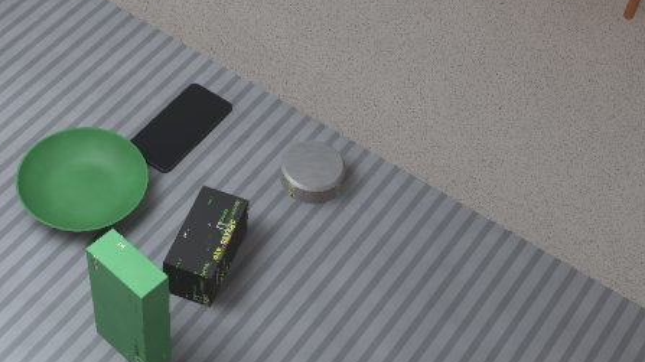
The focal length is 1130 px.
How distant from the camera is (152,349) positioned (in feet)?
4.175

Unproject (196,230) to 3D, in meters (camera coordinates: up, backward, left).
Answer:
(-0.059, -1.366, 0.152)

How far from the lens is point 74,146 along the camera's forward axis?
1.490 meters

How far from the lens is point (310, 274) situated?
1422 mm

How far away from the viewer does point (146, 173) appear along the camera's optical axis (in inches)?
57.15

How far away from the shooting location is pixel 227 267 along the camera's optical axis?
1.401m

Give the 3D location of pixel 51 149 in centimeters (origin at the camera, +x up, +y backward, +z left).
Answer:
(4.2, -147.8, 35.7)

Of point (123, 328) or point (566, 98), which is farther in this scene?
point (566, 98)

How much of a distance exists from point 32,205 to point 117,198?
0.109 m

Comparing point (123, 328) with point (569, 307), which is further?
point (569, 307)

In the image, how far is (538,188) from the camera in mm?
2689

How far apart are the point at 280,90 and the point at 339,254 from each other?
4.596 ft

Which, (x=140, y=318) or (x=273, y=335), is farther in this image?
(x=273, y=335)

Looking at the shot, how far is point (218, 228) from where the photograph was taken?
137.1 cm

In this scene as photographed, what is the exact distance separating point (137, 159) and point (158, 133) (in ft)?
0.227

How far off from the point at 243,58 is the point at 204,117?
1.324 meters

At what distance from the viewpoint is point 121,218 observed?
4.611ft
